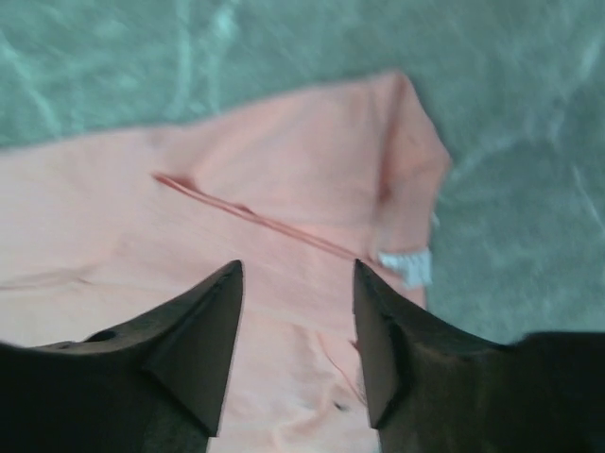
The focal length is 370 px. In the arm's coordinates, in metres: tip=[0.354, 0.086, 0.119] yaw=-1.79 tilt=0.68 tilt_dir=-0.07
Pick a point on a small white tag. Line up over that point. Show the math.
Small white tag: at (412, 266)
Spot straight below the gripper: (323, 220)
Gap right in the picture ≈ 0.061 m
Gap up in the picture ≈ -0.031 m
Picture right, in the arm's axes = (cos(yaw), sin(yaw)) = (cos(-1.79), sin(-1.79)) = (-0.217, -0.976)
Picture up, in the arm's axes = (-sin(yaw), cos(yaw)) = (0.976, -0.217)
Move = gap right * picture right + gap up * picture up = 0.061 * (-0.217, -0.976) + (-0.031) * (0.976, -0.217) = (-0.043, -0.053) m
New position = tip + move = (0.354, 0.086) + (-0.043, -0.053) = (0.311, 0.033) m
Distance to move = sqrt((-0.043)^2 + (-0.053)^2) = 0.068 m
Lined up before the move (within 0.02 m)? 0.068 >= 0.02, so no
